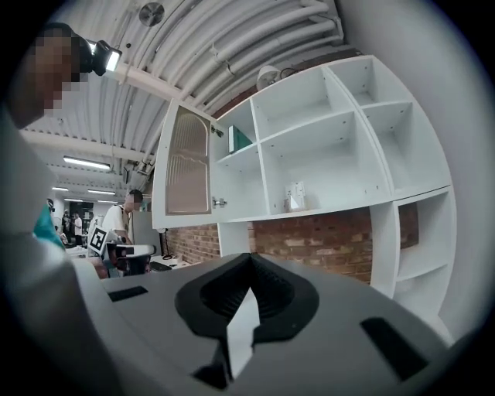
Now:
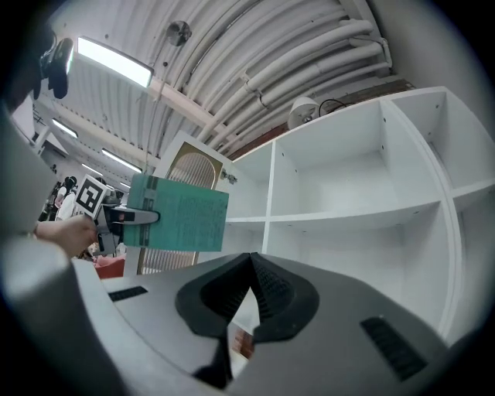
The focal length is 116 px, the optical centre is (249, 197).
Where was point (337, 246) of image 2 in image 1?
[305, 161]
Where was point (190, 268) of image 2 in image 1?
on the gripper
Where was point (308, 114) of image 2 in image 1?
[271, 78]
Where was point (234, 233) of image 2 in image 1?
[230, 173]
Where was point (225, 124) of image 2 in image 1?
[192, 95]
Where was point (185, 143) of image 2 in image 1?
[179, 107]
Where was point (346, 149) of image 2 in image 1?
[301, 100]
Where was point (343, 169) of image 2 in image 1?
[301, 114]
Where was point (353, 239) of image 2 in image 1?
[314, 154]
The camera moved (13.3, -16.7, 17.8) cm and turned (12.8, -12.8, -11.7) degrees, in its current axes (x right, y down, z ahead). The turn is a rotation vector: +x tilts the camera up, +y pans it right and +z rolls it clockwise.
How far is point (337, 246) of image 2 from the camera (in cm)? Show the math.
In image 1: (305, 161)
Lens distortion: too large to triangulate
Depth ≈ 33.9 cm
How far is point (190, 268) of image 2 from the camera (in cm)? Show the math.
In image 1: it moves with the camera, so can't triangulate
Depth ≈ 6.8 cm
